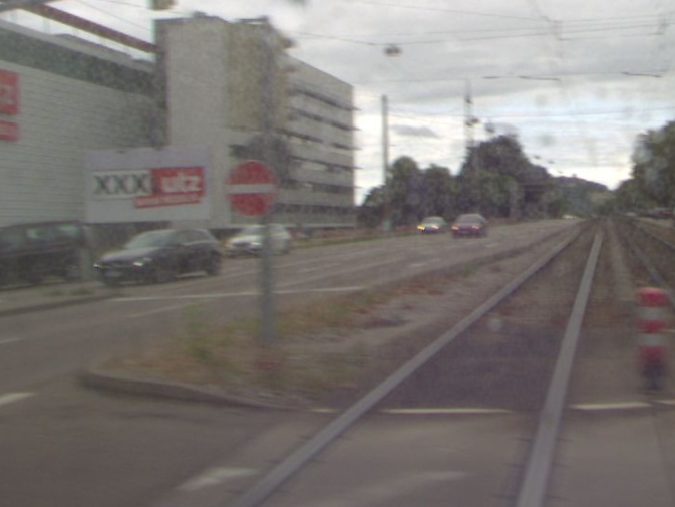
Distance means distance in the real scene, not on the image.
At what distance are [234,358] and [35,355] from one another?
3470 millimetres

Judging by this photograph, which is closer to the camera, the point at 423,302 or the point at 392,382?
the point at 392,382

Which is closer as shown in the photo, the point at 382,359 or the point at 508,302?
the point at 382,359

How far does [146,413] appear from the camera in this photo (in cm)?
792

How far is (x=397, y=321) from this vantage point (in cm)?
1449

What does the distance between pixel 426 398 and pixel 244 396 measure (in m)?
1.48

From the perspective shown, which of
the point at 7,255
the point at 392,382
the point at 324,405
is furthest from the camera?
the point at 7,255

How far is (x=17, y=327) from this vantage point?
1629 cm

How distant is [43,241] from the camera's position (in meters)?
31.5

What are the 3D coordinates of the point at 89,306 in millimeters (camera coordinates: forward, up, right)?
(19984, -983, -4743)

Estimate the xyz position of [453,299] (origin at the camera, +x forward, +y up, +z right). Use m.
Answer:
(18.15, -0.82, 2.18)

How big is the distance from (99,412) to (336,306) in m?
6.90

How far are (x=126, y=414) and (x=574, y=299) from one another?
1133 cm

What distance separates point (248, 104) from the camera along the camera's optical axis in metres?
10.9

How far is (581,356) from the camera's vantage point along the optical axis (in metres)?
9.91

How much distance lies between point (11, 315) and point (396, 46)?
25.4 m

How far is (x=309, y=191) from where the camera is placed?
34.3ft

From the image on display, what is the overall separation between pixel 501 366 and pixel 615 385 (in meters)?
1.38

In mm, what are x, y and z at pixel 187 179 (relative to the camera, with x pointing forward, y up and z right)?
(60027, 4275, -8749)

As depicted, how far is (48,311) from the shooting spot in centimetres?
1953

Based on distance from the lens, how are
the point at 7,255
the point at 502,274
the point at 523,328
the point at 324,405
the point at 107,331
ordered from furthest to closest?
the point at 7,255 > the point at 502,274 > the point at 107,331 > the point at 523,328 > the point at 324,405

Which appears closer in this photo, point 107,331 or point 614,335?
point 614,335

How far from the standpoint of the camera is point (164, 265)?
1103 inches
